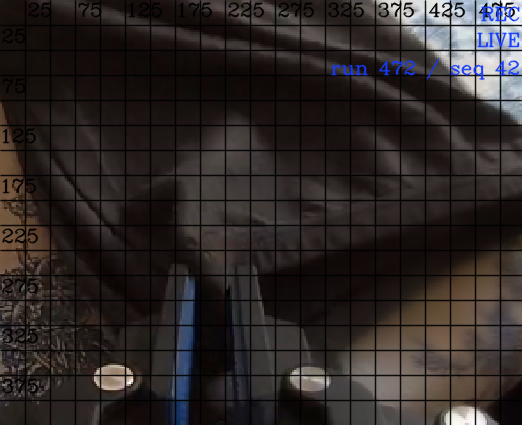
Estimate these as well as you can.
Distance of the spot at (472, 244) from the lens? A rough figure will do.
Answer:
18 cm.
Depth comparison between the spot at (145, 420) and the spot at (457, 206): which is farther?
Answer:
The spot at (457, 206).
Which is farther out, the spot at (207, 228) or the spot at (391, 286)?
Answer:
The spot at (391, 286).
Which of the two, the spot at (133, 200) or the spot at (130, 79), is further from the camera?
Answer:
The spot at (130, 79).
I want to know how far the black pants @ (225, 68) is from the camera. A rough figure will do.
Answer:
19 cm.
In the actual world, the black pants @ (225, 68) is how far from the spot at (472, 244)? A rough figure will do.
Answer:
12 cm.
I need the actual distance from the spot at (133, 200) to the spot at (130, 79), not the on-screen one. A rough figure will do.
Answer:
6 cm.
